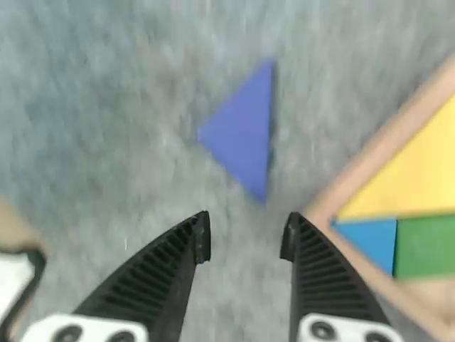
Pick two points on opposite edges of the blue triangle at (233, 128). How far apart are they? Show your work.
True size: about 4.0 cm
Opposite edges: (199, 126), (273, 131)
Size in pixels = sqrt((273 - 199)^2 + (131 - 126)^2) = 74 px
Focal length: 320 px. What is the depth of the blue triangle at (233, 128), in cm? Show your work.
Depth = focal length * true size / size in pixels = 320 * 4.0 / 74 = 17.3 cm
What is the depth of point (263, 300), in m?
0.200
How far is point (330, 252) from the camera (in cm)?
10.5
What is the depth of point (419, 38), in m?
0.160
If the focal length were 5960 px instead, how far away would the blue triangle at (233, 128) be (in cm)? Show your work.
Depth = focal length * true size / size in pixels = 5960 * 4.0 / 74 = 322.2 cm
